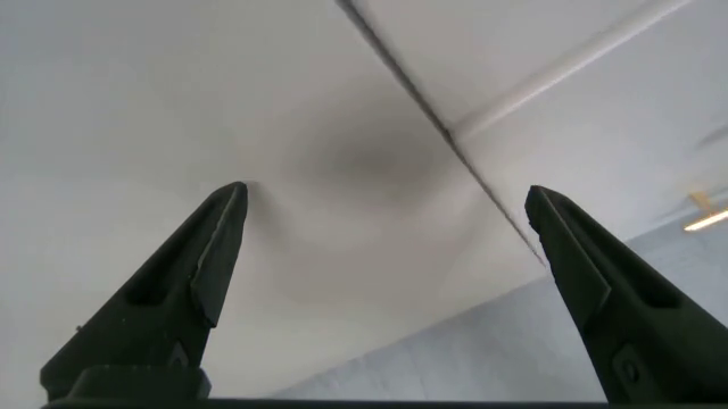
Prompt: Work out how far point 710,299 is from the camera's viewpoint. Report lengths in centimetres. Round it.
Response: 48 cm

